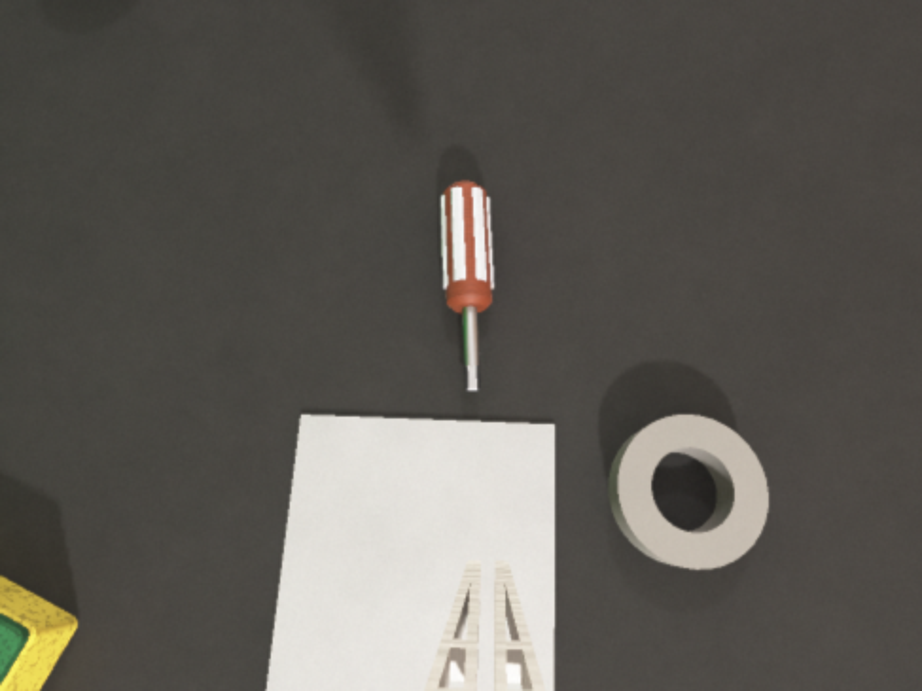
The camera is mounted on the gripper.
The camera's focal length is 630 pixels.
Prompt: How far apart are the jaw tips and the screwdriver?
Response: 15.2 cm

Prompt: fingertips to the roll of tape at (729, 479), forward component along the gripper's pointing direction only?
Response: 10.4 cm

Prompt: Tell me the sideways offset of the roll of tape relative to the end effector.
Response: right 9.3 cm

